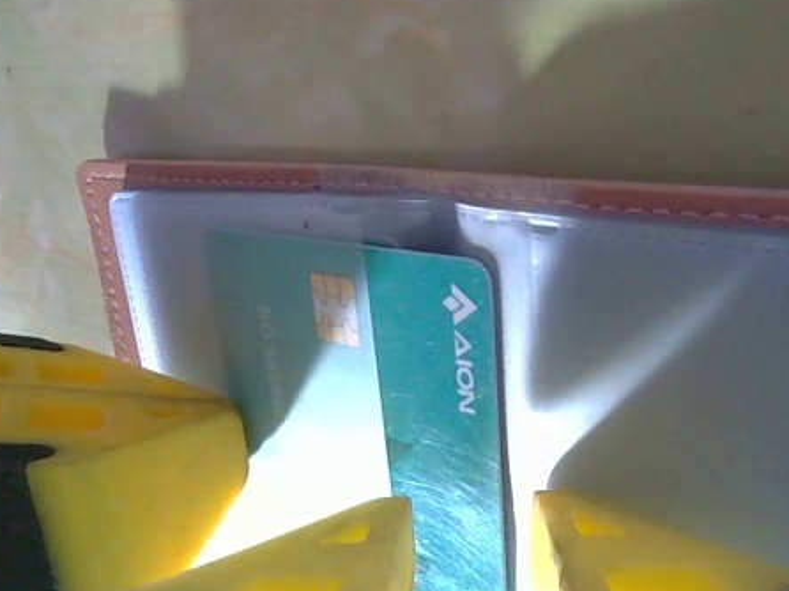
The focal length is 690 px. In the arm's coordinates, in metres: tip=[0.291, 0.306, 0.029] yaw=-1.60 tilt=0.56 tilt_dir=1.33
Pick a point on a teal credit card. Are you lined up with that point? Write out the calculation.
Teal credit card: at (319, 317)
Where the gripper would land: (507, 487)
Error right in the image ≈ -0.031 m
Error up in the image ≈ 0.021 m
Image right, in the arm's axes = (cos(yaw), sin(yaw)) = (cos(-1.60), sin(-1.60)) = (-0.029, -1.000)
Image up, in the arm's axes = (-sin(yaw), cos(yaw)) = (1.000, -0.029)
Move = error right × image right + error up × image up = -0.031 × (-0.029, -1.000) + 0.021 × (1.000, -0.029) = (0.022, 0.030) m
Target = tip + move = (0.291, 0.306) + (0.022, 0.030) = (0.313, 0.336) m
Distance to move = √(0.022² + 0.030²) = 0.037 m
Lined up (within 0.02 m)? 0.037 ≥ 0.02, so no
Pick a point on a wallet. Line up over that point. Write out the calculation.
Wallet: at (770, 372)
Where the gripper would land: (507, 487)
Error right in the image ≈ 0.033 m
Error up in the image ≈ 0.025 m
Image right, in the arm's axes = (cos(yaw), sin(yaw)) = (cos(-1.60), sin(-1.60)) = (-0.029, -1.000)
Image up, in the arm's axes = (-sin(yaw), cos(yaw)) = (1.000, -0.029)
Move = error right × image right + error up × image up = 0.033 × (-0.029, -1.000) + 0.025 × (1.000, -0.029) = (0.024, -0.034) m
Target = tip + move = (0.291, 0.306) + (0.024, -0.034) = (0.315, 0.272) m
Distance to move = √(0.024² + (-0.034)²) = 0.042 m
Lined up to begin with (within 0.02 m)? 0.042 ≥ 0.02, so no
